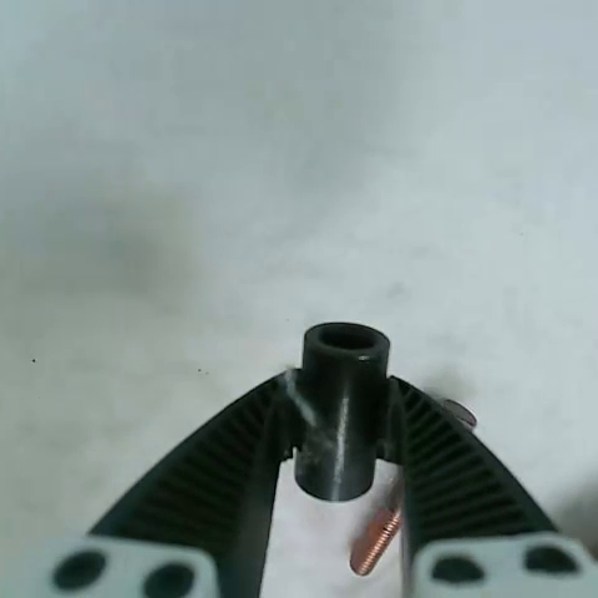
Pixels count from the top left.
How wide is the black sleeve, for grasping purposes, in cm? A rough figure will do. 2 cm
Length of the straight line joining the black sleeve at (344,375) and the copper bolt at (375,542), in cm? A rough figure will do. 10 cm
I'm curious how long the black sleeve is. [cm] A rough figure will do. 4 cm
